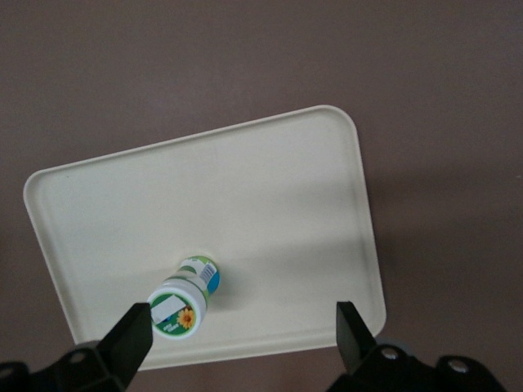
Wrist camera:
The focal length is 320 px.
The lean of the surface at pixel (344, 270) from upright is 89 degrees.
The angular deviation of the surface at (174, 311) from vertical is 82 degrees.
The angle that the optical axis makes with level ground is 78 degrees.
